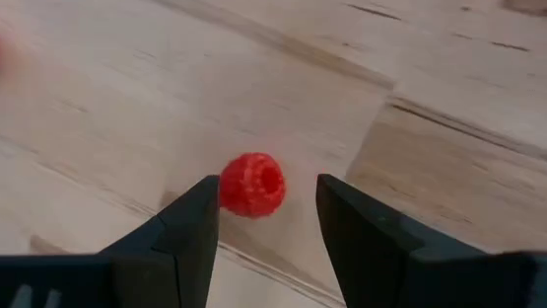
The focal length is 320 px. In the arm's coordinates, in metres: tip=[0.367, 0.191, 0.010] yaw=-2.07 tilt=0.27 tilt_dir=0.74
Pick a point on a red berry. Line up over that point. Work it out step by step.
Red berry: pixel (251, 177)
Going straight down, the gripper lands at: (278, 177)
Error right in the image ≈ -0.010 m
Error up in the image ≈ 0.001 m
Image right, in the arm's axes = (cos(yaw), sin(yaw)) = (cos(-2.07), sin(-2.07)) = (-0.479, -0.878)
Image up, in the arm's axes = (-sin(yaw), cos(yaw)) = (0.878, -0.479)
Move = error right × image right + error up × image up = -0.010 × (-0.479, -0.878) + 0.001 × (0.878, -0.479) = (0.006, 0.008) m
Target = tip + move = (0.367, 0.191) + (0.006, 0.008) = (0.373, 0.199) m
Distance to move = √(0.006² + 0.008²) = 0.010 m
Lined up already (within 0.02 m)? 0.010 < 0.02, so yes
